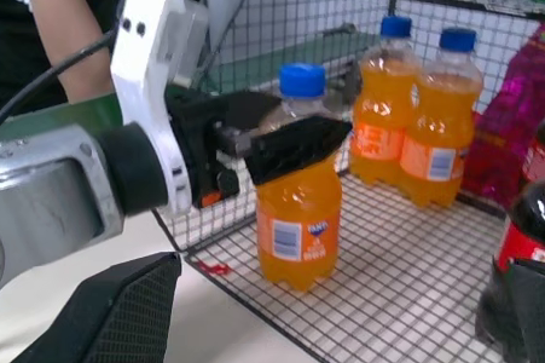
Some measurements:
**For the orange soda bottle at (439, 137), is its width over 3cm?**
yes

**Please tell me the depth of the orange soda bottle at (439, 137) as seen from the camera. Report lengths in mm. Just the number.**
423

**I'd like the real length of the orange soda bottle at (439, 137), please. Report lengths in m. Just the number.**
0.16

